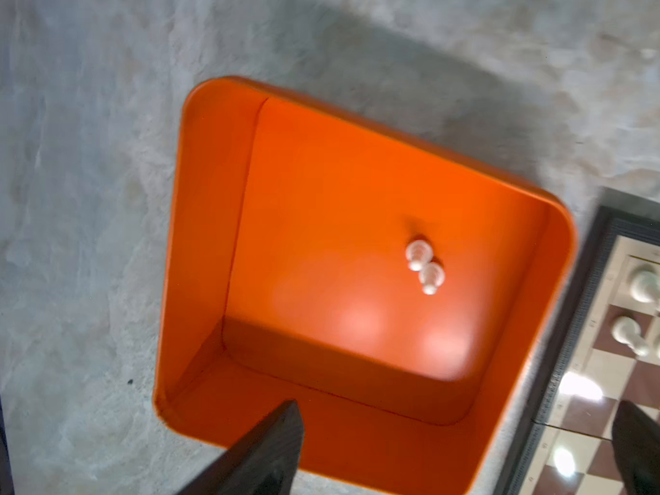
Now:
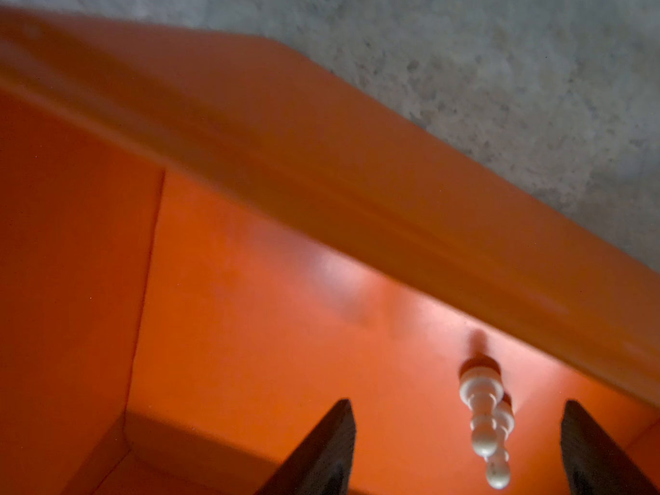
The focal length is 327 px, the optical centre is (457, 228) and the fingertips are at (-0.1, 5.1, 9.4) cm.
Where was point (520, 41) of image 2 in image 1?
[394, 69]
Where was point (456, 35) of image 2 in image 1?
[368, 73]
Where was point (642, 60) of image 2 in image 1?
[447, 66]
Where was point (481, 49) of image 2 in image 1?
[380, 76]
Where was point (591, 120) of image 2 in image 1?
[434, 95]
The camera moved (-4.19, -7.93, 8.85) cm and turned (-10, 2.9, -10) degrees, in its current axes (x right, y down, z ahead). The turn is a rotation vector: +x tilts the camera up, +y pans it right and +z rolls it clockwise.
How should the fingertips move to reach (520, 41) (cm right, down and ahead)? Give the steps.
Same point in image 1: (394, 69)
Lens distortion: small
Without the rotation = (394, 69) rotated by (10, -2.9, 10) degrees = (406, -22)
Disparity in x = 406 − 520 = -114 px
Pixels from centre = 406 − 457 = -51 px
Depth = (focal length × move right − pixels from centre × move ahead) / disparity = (327 × (-4.19) − (-51) × 8.85) / (-114) = (-1370.13 − (-451.35)) / (-114) = -918.78 / (-114) = 8.1 cm
Right of the camera ≈ 1.6 cm
Down from the camera ≈ -4.3 cm
From the fingertips = (right, down, depth) − fingertips = (1.6, -4.3, 8.1) − (-0.1, 5.1, 9.4) = (1.7, -9.4, -1.3) cm
Is that point where the fingertips would close? no
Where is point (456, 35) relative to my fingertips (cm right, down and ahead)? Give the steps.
Same point in image 1: (368, 73)
Lens distortion: small
Without the rotation = (368, 73) rotated by (10, -2.9, 10) degrees = (376, -24)
Disparity in x = 376 − 456 = -80 px
Pixels from centre = 376 − 457 = -81 px
Depth = (focal length × move right − pixels from centre × move ahead) / disparity = (327 × (-4.19) − (-81) × 8.85) / (-80) = (-1370.13 − (-716.85)) / (-80) = -653.28 / (-80) = 8.2 cm
Right of the camera ≈ 0.0 cm
Down from the camera ≈ -4.5 cm
From the fingertips = (right, down, depth) − fingertips = (0.0, -4.5, 8.2) − (-0.1, 5.1, 9.4) = (0.1, -9.6, -1.2) cm
Is that point where the fingertips would close? no
